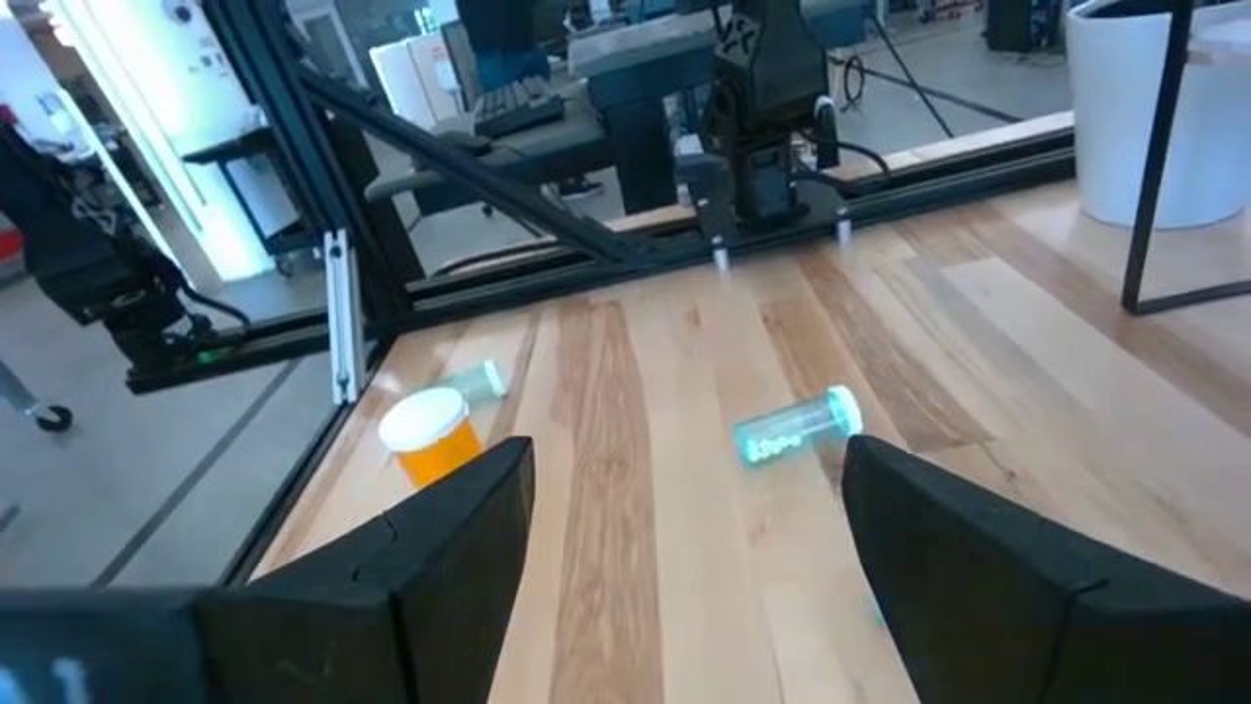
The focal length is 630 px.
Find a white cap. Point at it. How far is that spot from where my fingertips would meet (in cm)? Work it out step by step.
Where the fingertips would meet: pixel (696, 463), depth ≈ 10.9 cm
White cap: pixel (423, 419), depth ≈ 32.4 cm
Forward = object depth − fingertip depth = 32.4 − 10.9 = 21.5 cm
Right of the fingertips ≈ -11.9 cm
Down from the fingertips ≈ 1.4 cm
Straight-line distance = √(forward² + right² + down²) = √(21.5² + (-11.9)² + 1.4²) = 24.6 cm
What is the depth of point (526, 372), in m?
0.477
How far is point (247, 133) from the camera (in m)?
3.396
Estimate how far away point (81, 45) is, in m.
3.177
